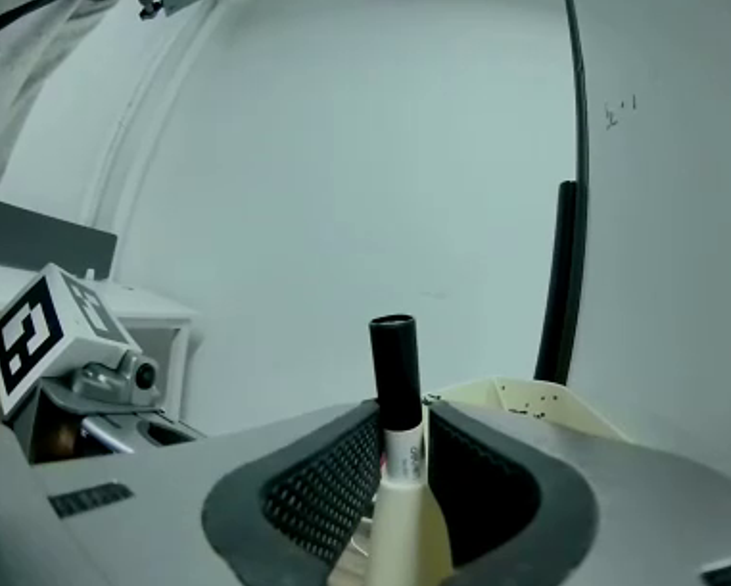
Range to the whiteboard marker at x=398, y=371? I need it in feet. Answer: 0.3 feet
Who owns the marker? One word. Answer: Unknown
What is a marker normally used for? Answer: writing or drawing
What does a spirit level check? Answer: whether a surface is level
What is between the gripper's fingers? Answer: a black-capped marker
